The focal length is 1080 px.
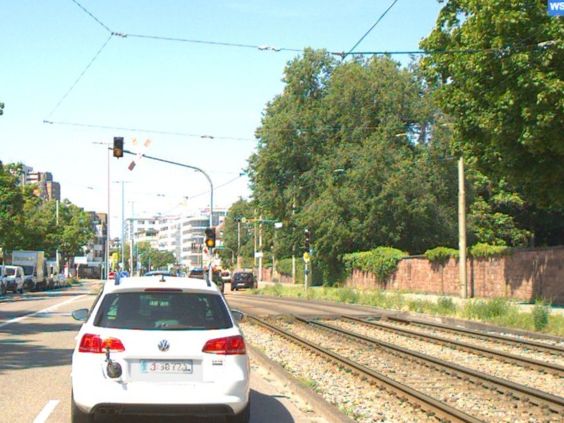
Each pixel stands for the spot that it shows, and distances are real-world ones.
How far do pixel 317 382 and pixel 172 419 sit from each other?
15.1ft

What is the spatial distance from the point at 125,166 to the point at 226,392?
32.6 metres

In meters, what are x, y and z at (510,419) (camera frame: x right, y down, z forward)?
(2.48, 2.17, 11.99)

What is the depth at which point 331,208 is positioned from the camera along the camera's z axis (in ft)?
264

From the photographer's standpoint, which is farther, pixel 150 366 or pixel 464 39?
pixel 464 39

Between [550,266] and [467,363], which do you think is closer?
[467,363]

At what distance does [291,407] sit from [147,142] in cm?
3037

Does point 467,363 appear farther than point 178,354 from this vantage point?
Yes

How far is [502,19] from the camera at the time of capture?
3266 cm

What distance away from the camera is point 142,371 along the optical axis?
31.1 ft

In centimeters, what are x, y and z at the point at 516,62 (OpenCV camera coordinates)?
(683, -414, 3270)

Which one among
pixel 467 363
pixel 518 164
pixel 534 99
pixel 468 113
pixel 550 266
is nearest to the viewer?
pixel 467 363

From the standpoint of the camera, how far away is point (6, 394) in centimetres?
1297

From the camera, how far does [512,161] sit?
38.3 meters

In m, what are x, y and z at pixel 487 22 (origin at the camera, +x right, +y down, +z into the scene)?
(5.94, -5.23, 32.42)

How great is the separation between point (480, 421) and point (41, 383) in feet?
20.9

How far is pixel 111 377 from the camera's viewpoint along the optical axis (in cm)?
927

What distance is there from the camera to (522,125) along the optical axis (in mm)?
33931

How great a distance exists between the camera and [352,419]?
35.3 ft

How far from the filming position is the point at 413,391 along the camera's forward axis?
43.9 ft

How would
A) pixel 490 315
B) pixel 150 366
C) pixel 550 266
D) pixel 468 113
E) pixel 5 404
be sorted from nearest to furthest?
1. pixel 150 366
2. pixel 5 404
3. pixel 490 315
4. pixel 468 113
5. pixel 550 266

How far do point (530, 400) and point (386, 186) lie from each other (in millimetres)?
66166

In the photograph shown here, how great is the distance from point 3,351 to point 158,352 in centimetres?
1094
